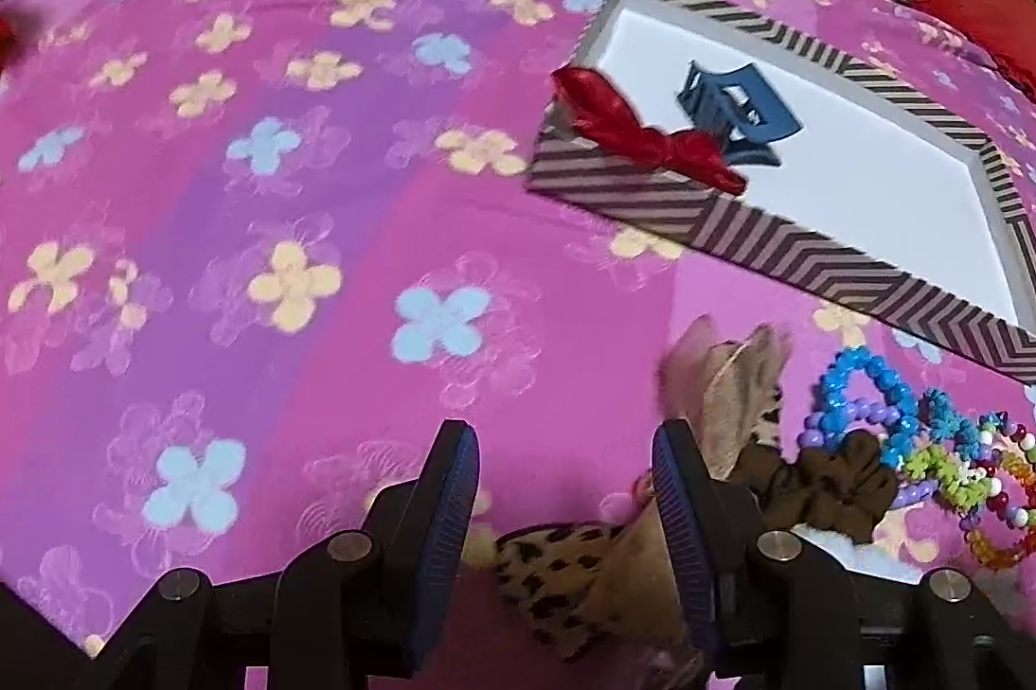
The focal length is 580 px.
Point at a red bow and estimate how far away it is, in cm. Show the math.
Position in the image: (601, 114)
Opposite edges: (553, 83), (743, 191)
Size in pixels = sqrt((743 - 553)^2 + (191 - 83)^2) = 219 px
Real size ≈ 10.3 cm
Distance = focal length * real size / size in pixels = 580 * 10.3 / 219 = 27.3 cm
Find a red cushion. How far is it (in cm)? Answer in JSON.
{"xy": [985, 3], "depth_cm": 69.2}
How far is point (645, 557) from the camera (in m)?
0.152
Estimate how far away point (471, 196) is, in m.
0.263
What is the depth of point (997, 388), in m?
0.268
